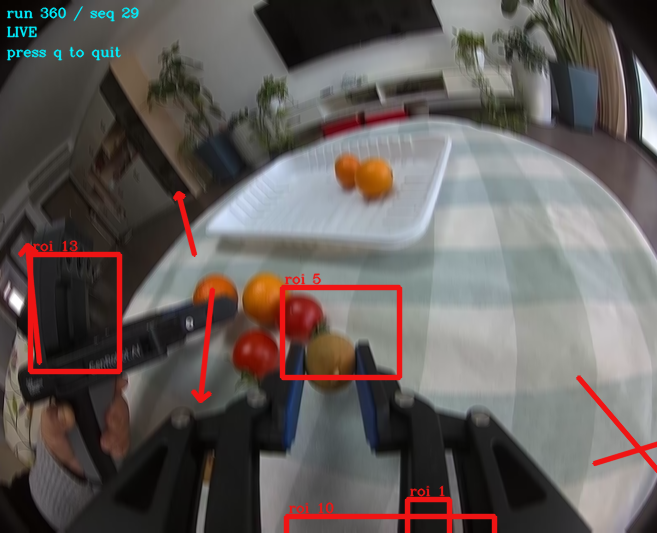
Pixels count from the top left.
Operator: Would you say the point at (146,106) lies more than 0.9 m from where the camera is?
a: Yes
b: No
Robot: a
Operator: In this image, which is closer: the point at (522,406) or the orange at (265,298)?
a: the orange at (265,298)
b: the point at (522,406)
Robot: b
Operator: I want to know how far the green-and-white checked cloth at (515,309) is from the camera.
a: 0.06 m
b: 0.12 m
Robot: b
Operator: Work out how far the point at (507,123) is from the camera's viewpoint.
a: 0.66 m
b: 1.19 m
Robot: b
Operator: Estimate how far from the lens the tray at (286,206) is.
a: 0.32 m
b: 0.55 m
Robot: a
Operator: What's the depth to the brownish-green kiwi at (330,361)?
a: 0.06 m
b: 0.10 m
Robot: b
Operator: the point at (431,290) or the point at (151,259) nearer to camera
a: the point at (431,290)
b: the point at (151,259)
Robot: a
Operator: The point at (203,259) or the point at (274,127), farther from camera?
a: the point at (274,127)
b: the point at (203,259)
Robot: a
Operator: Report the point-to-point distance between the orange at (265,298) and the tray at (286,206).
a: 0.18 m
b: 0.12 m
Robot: a
